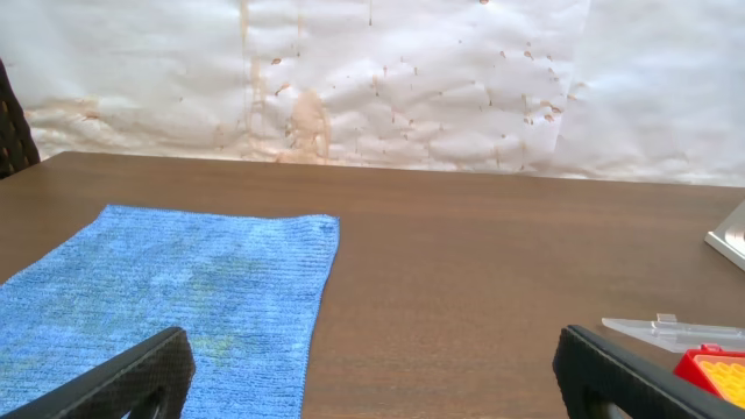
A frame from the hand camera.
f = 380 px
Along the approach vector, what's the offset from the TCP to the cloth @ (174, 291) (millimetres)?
195 millimetres
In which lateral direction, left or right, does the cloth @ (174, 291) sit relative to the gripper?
left
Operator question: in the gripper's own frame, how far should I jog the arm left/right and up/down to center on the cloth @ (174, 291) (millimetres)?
190 millimetres to the left, then 148 millimetres down
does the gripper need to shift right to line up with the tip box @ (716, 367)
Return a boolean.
true
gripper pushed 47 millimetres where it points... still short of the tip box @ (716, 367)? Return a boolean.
true
